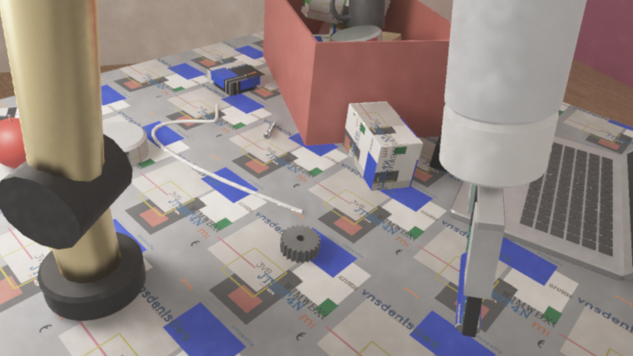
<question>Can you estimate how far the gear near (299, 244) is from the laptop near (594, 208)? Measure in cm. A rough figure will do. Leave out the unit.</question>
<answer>43</answer>
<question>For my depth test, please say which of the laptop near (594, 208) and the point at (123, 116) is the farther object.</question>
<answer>point at (123, 116)</answer>
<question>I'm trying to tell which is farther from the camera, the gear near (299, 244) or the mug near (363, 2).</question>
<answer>mug</answer>
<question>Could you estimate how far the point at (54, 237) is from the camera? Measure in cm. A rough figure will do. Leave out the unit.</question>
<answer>38</answer>
